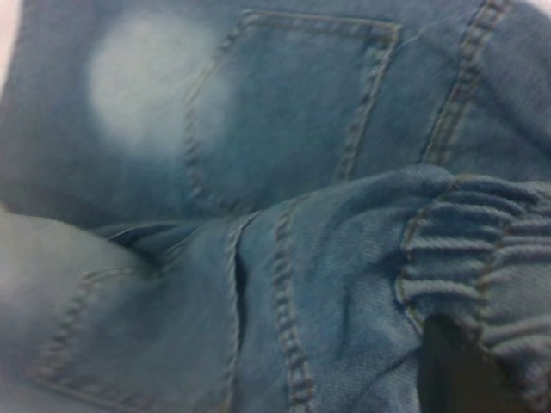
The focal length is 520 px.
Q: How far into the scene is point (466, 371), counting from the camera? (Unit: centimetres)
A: 9.6 centimetres.
